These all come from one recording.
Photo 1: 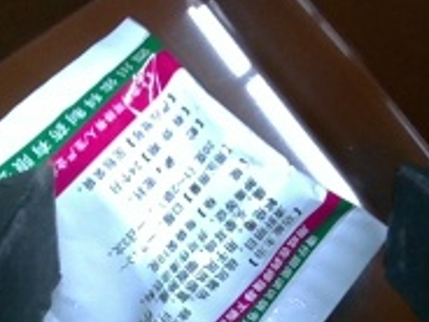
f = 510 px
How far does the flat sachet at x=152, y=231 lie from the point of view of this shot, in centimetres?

10.8

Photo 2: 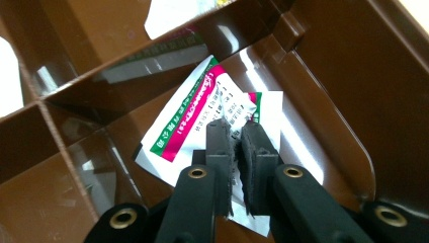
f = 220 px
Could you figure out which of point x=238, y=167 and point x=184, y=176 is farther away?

point x=238, y=167

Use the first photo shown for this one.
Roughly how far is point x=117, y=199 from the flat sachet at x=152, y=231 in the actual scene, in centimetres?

1.0

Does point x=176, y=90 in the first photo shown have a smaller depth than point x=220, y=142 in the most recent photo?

No

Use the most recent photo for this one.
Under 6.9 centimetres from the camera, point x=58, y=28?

No

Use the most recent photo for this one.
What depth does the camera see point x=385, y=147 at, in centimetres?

11.1

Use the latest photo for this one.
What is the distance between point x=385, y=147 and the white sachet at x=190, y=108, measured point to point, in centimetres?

10.1

